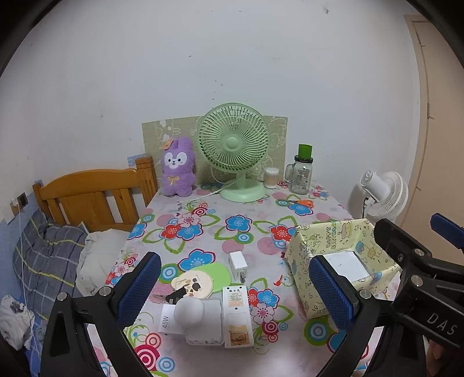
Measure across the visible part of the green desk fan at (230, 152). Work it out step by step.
Actual span ≈ 19.6 cm
Edge pixels: (201, 152), (266, 152)
Span in the image = 266 − 201 = 65 px
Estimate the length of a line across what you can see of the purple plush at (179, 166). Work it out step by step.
Actual span ≈ 12.0 cm
Edge pixels: (162, 165), (194, 167)
Span in the image = √((194 − 162)² + (167 − 165)²) = 32 px
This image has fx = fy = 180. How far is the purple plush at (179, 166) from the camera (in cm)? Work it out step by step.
Depth = focal length × actual span ÷ span in the image = 180 × 12.0 ÷ 32 = 67.5 cm
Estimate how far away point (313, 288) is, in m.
0.23
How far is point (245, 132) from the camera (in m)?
0.46
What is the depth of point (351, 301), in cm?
5.9
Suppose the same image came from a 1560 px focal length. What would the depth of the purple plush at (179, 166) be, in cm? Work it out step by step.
Depth = focal length × actual span ÷ span in the image = 1560 × 12.0 ÷ 32 = 585.0 cm
